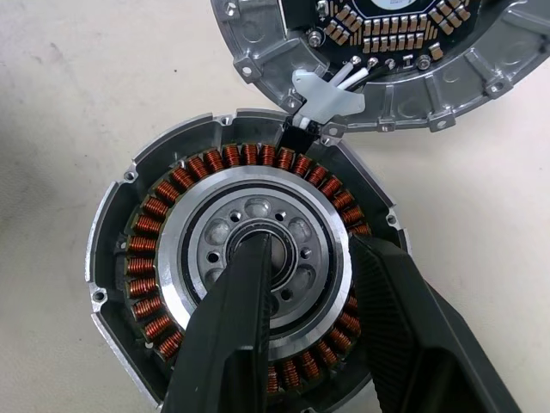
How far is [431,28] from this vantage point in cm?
9.1

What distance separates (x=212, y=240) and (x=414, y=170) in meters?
0.10

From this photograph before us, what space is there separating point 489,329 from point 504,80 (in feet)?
0.32

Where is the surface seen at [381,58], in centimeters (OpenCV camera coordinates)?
(3.2, -4.4, 9.8)

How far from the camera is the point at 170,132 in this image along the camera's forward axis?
0.333 feet

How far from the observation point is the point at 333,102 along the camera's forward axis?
10.4 centimetres

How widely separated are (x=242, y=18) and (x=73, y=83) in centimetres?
8.1

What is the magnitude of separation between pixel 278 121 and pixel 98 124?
0.228 ft

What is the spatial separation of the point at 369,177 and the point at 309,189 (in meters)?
0.02

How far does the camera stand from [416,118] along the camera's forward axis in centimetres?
10.8

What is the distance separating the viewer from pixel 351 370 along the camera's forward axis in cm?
9.8

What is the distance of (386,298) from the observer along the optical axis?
68 millimetres

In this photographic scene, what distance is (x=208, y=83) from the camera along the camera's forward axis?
0.466ft

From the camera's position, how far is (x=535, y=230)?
0.507ft

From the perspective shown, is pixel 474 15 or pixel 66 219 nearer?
pixel 474 15

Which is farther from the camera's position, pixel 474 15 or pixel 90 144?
pixel 90 144

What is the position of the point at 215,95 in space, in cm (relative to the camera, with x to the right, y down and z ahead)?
(-2.4, -4.7, 14.1)

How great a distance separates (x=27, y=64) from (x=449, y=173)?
181 mm

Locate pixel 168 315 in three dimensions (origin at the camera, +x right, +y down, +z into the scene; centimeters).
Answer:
(-2.9, 3.0, 9.4)

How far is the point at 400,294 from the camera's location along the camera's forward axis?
65 millimetres
